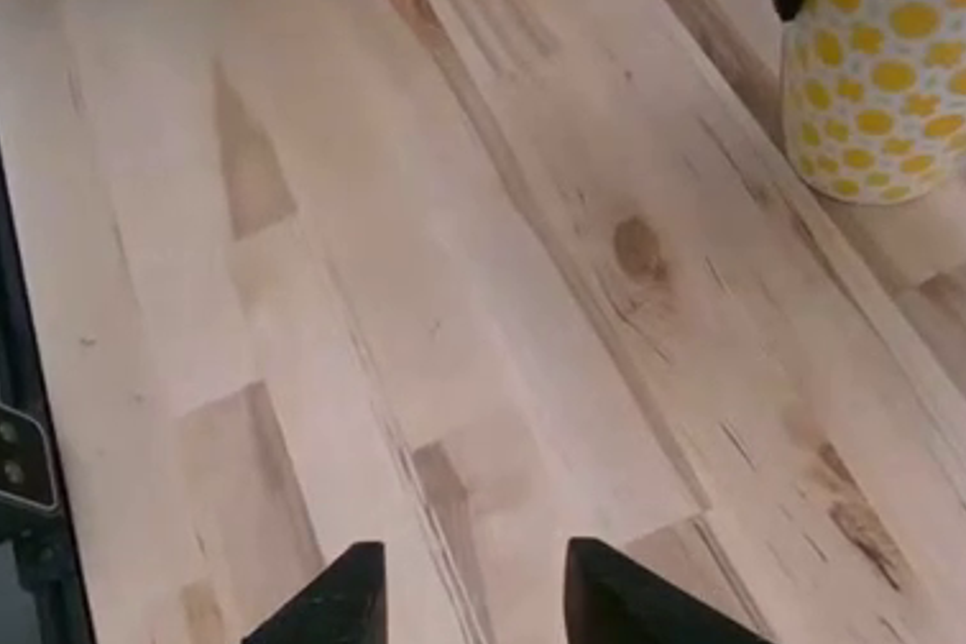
Q: How far to the side of the end effector does the dotted mug lie? In mm, please.
A: right: 129
Q: Does the robot need to move its hand up or down, as its camera sees things, to point at the dotted mug?
A: up
Q: Still short of the dotted mug after the jaws advance 260 mm straight ahead? Answer yes or no.
A: no
